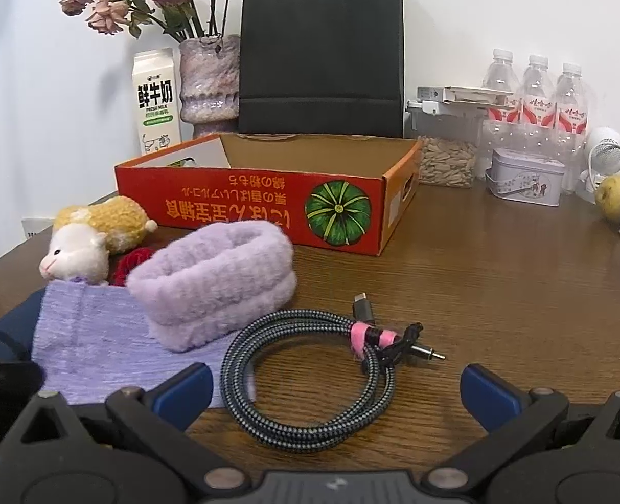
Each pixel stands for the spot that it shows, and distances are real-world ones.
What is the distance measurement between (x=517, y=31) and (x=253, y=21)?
0.43 metres

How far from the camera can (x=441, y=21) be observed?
0.52 m

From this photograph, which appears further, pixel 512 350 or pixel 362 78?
pixel 362 78

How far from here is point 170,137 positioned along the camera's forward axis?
59.2 centimetres

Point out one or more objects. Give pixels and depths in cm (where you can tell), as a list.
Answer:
- small tin (526, 183): 46.1 cm
- pear (616, 196): 38.3 cm
- open red cardboard box (266, 209): 34.7 cm
- milk carton (157, 102): 56.0 cm
- black paper bag (322, 56): 50.4 cm
- coiled braided cable (312, 384)

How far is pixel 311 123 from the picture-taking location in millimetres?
547

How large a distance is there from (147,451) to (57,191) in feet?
3.79

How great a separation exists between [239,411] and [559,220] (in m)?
0.45

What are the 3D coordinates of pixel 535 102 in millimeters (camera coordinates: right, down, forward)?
(342, -240, 482)

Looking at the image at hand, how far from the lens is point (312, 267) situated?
31.4cm

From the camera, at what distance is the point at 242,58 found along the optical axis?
1.779 ft

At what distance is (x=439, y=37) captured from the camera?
21.01 inches

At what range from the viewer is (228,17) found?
0.62 meters

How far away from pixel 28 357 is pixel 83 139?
0.87 metres

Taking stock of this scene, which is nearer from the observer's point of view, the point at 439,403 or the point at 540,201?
the point at 439,403

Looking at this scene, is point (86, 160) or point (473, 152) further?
point (86, 160)

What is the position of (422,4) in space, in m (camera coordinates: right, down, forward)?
(0.177, -0.417, 0.517)

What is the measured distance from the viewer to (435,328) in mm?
233
